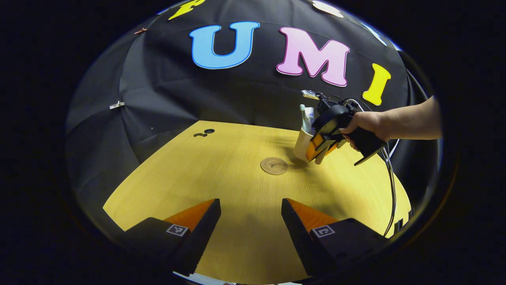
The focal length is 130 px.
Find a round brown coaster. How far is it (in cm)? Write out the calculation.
Position in the image: (273, 164)
Endpoints: (260, 166), (287, 166)
Apparent span = 287 - 260 = 27 px
Real span ≈ 8.8 cm
Depth = focal length × real span / apparent span = 130 × 8.8 / 27 = 42.4 cm
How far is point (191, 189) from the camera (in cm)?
27.6
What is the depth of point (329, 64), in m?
0.386
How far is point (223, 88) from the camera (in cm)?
53.3
